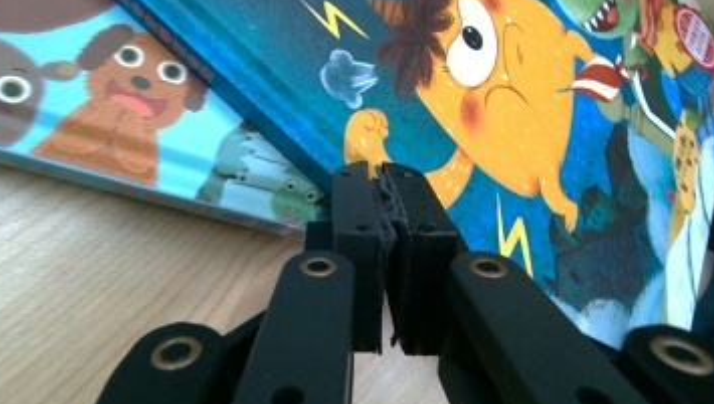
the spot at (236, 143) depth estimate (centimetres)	11
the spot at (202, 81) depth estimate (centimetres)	10
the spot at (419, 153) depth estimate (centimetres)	12
